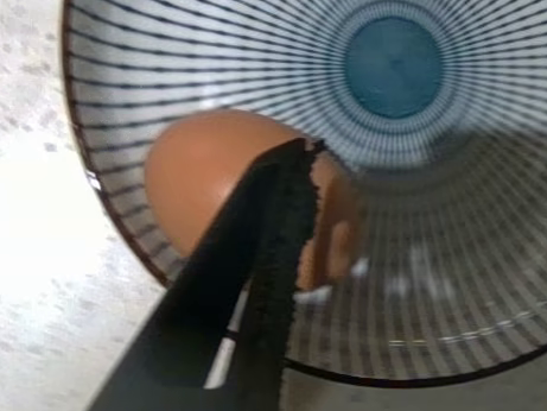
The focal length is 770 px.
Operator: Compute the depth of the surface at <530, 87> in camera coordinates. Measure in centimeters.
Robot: 22.6
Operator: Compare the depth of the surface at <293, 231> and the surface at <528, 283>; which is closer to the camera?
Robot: surface at <293, 231>
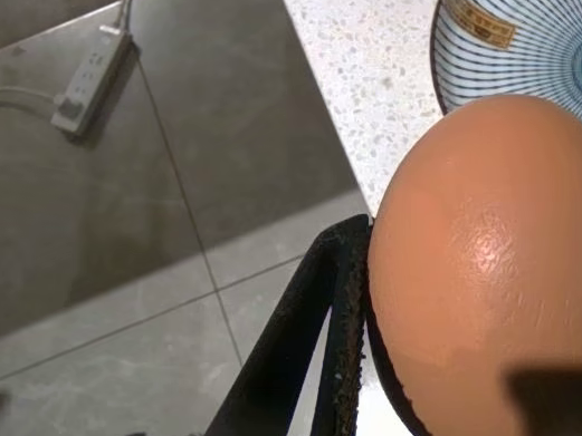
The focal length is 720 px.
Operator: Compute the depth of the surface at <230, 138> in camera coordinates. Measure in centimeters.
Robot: 138.0
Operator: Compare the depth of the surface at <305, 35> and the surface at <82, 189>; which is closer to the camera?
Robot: surface at <305, 35>
